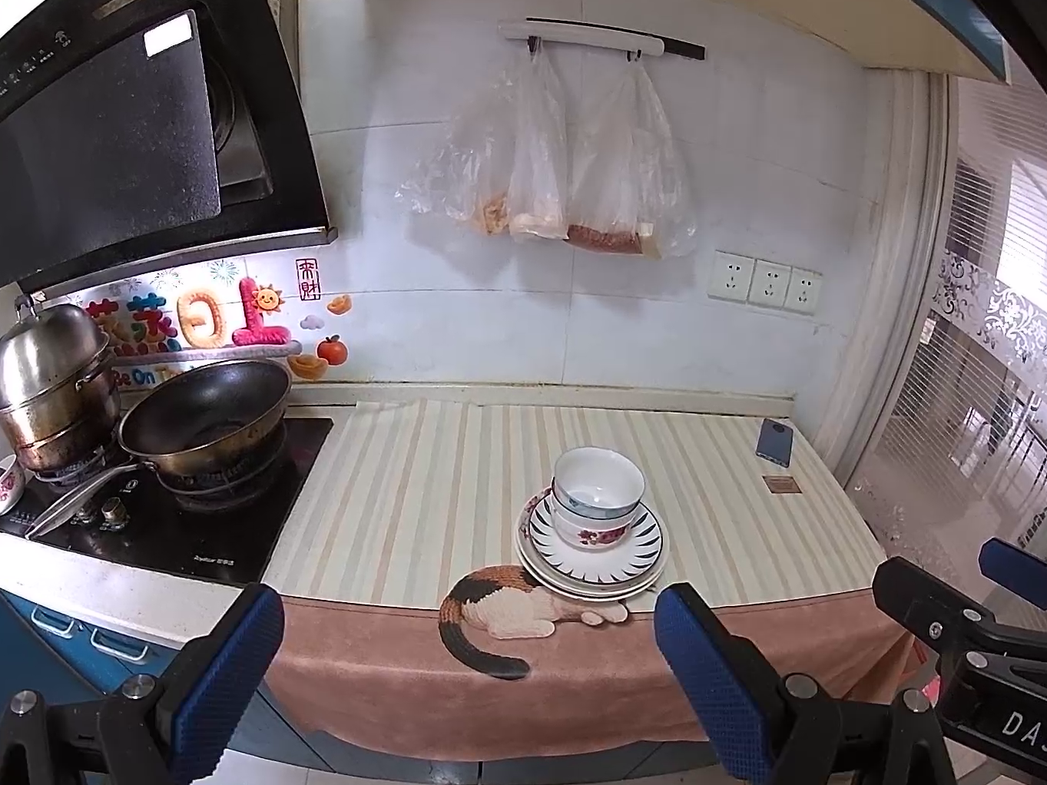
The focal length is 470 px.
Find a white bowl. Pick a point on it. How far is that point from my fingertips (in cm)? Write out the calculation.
Where the fingertips would meet: at (466, 571), depth ≈ 13.1 cm
White bowl: at (598, 484), depth ≈ 59.9 cm
Forward = object depth - fingertip depth = 59.9 - 13.1 = 46.8 cm
Right of the fingertips ≈ 17.1 cm
Down from the fingertips ≈ 1.1 cm
Total distance = sqrt(forward^2 + right^2 + down^2) = sqrt(46.8^2 + 17.1^2 + 1.1^2) = 49.8 cm
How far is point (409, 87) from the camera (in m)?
0.57
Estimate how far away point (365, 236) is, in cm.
73.4
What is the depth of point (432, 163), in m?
0.59
